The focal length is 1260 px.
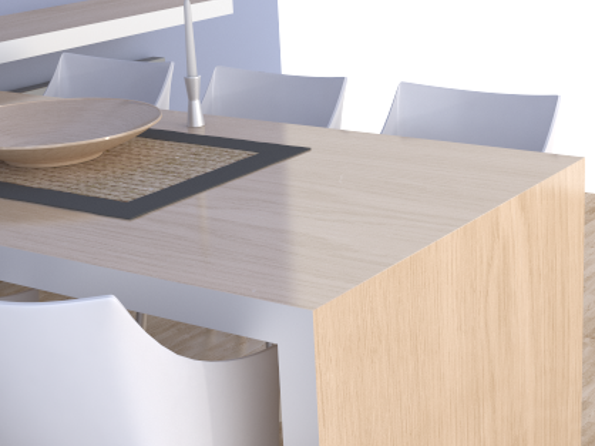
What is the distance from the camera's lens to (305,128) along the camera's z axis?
3.01 meters

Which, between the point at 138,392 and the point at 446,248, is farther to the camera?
the point at 446,248

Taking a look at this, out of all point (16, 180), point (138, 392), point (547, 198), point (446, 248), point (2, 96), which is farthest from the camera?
point (2, 96)

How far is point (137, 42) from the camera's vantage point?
4.87 m

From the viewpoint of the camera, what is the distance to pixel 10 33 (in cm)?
390

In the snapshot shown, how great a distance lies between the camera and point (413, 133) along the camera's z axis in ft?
10.3

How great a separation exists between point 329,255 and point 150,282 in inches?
11.7

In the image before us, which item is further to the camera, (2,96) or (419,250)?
(2,96)

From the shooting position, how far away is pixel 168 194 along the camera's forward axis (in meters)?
2.50

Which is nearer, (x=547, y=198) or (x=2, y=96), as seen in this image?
(x=547, y=198)

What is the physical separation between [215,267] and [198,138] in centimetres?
92

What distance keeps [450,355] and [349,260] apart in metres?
0.31

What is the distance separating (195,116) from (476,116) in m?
0.69

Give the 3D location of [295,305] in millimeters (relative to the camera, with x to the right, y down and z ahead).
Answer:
(-3, 123, 1892)

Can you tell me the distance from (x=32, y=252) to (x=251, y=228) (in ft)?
1.26

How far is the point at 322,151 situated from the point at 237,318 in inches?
35.2

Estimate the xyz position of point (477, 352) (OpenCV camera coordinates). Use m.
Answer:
(0.33, 0.24, 2.34)

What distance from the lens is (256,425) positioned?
2067 millimetres

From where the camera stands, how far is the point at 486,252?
2.31m

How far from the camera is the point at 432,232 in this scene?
2194 millimetres

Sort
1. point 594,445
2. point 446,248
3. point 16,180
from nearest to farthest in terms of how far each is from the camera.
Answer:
point 446,248
point 16,180
point 594,445

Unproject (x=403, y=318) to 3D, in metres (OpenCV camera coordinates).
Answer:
(0.18, 0.16, 2.09)

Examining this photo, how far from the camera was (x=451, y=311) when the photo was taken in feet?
7.32
